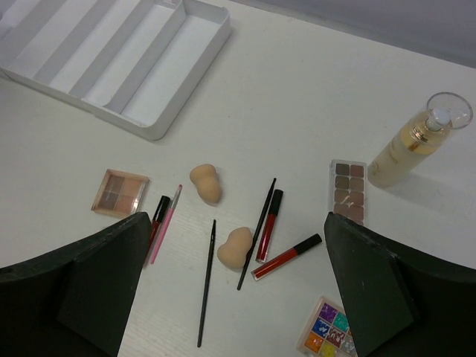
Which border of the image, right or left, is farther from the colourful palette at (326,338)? left
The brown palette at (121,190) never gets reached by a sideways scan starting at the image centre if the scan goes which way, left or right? right
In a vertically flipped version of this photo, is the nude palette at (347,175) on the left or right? right
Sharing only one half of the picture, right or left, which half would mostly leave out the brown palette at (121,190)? right
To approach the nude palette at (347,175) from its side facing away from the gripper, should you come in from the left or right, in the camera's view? right
